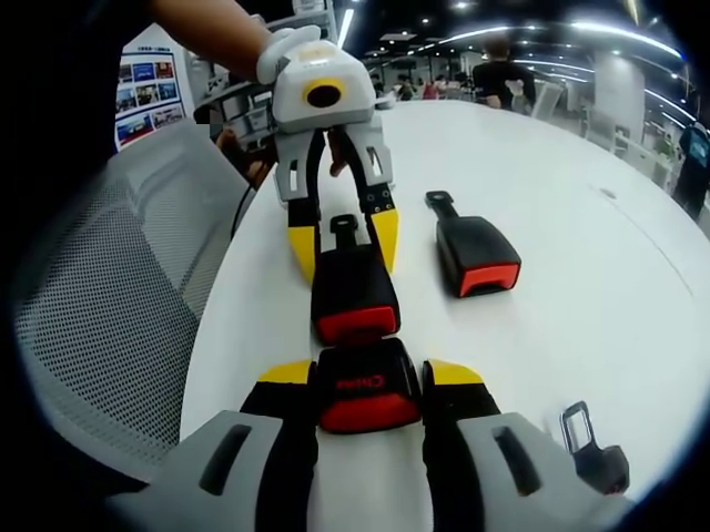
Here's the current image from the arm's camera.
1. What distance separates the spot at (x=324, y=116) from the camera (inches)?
5.5 inches.
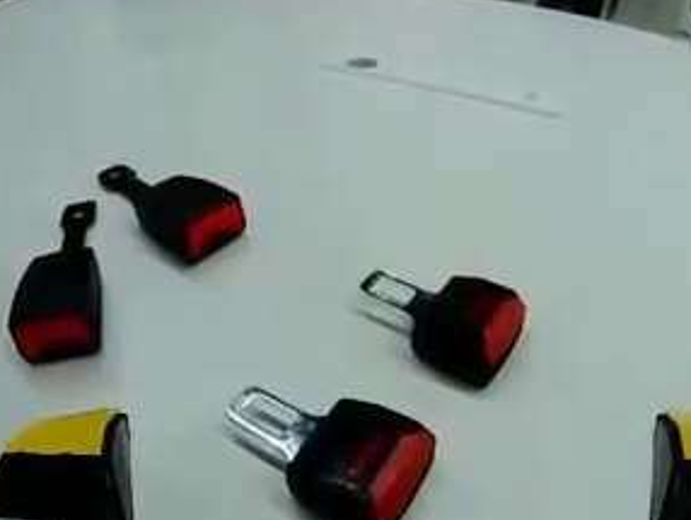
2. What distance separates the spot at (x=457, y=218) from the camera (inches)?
14.2 inches.
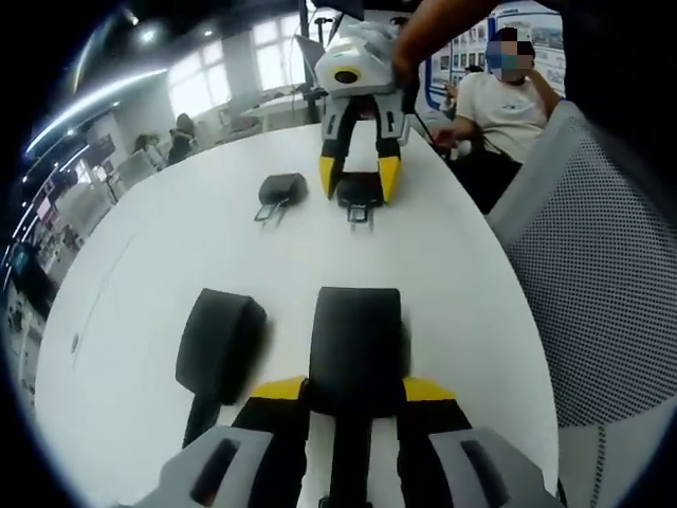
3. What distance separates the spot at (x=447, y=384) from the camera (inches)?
4.6 inches.
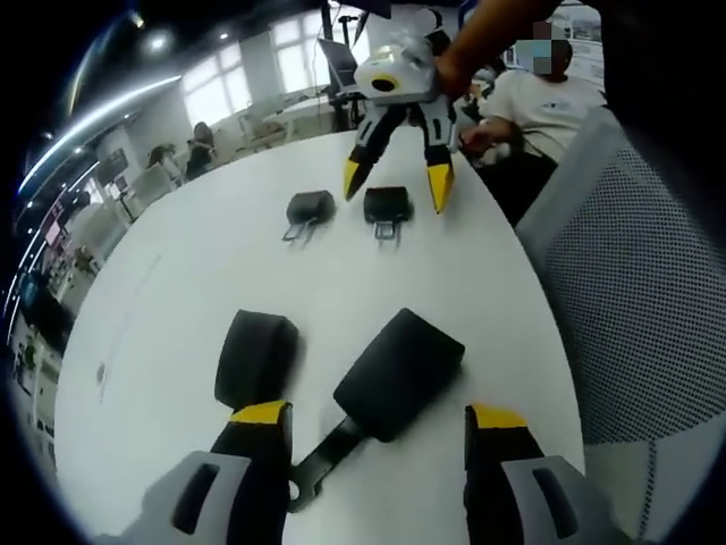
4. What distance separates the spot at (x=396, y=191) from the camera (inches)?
9.9 inches.
